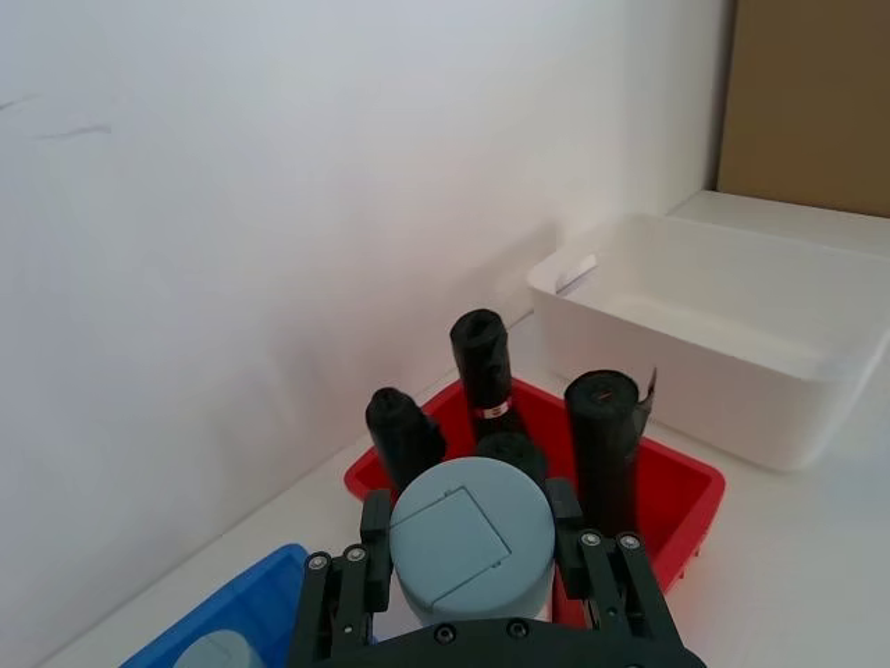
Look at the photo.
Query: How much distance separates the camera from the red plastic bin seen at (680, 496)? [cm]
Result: It's roughly 40.6 cm from the lens.
